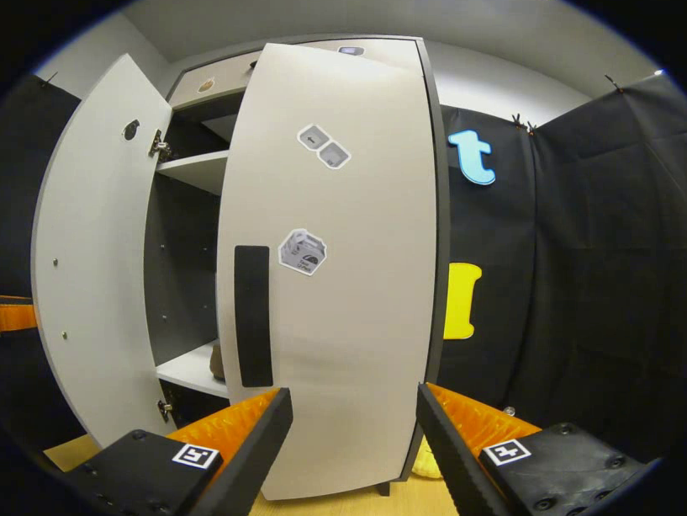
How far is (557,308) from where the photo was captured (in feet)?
2.572

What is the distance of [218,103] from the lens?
16.98 inches

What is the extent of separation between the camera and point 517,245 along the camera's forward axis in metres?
0.946

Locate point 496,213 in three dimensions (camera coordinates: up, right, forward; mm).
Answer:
(215, 625, 965)

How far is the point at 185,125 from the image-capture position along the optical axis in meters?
0.471

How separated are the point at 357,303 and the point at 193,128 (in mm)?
594

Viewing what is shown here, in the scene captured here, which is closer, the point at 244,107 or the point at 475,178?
the point at 244,107

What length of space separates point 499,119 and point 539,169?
340mm

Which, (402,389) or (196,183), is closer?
(402,389)

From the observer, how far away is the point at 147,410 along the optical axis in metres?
0.325

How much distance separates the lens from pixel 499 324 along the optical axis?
3.142ft

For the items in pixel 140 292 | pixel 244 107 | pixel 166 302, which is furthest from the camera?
pixel 166 302

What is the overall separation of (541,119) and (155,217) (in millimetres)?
1707

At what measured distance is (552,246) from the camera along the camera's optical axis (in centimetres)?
84.2

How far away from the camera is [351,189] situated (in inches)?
13.16

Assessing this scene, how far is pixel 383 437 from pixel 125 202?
0.623 meters

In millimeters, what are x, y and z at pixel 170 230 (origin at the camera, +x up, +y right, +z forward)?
(72, -371, 488)

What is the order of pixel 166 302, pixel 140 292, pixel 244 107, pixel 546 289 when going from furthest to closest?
pixel 546 289 > pixel 166 302 > pixel 140 292 > pixel 244 107

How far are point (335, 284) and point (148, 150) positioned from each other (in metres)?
0.461

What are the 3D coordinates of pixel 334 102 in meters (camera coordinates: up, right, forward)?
(0.259, -0.015, 0.333)

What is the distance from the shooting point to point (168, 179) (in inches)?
18.30

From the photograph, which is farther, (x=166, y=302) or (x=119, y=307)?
(x=166, y=302)

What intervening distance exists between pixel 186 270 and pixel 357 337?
17.69 inches
